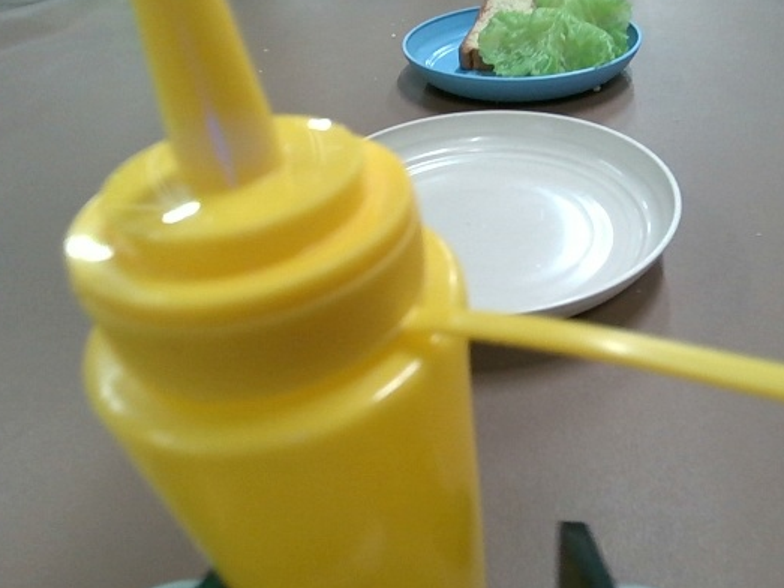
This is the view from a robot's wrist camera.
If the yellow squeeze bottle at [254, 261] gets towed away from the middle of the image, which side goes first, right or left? left
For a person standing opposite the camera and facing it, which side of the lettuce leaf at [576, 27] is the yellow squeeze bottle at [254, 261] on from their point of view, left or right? right
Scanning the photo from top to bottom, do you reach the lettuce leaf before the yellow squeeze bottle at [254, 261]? yes
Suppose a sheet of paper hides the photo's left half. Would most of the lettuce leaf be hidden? no
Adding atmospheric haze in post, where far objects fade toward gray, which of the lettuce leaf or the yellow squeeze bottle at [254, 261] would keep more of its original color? the yellow squeeze bottle
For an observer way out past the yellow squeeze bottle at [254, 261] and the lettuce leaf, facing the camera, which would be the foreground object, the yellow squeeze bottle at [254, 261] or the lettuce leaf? the lettuce leaf
